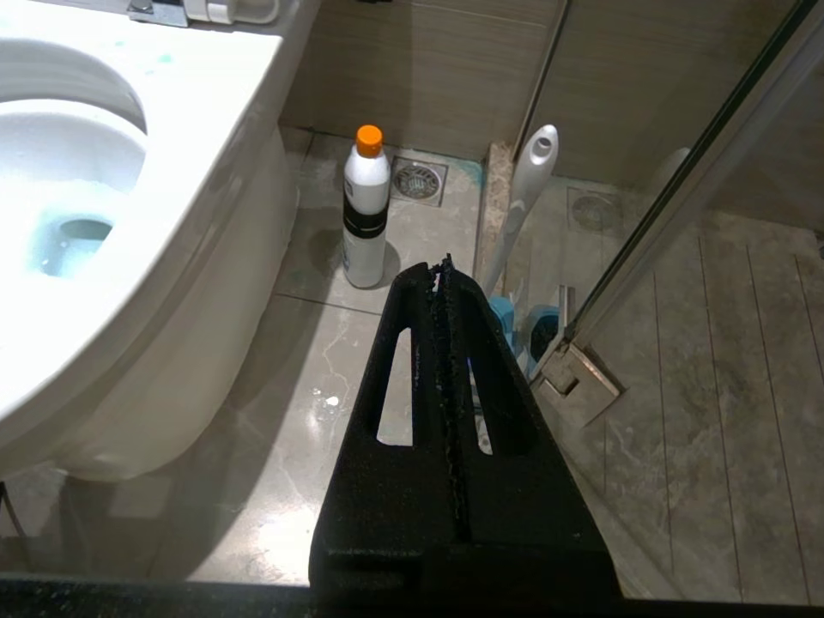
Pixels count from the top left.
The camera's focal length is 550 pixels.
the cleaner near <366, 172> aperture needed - 5.5 centimeters
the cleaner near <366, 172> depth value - 66.2 centimeters
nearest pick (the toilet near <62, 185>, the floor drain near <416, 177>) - the toilet
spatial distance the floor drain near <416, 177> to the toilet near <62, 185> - 55.2 centimeters
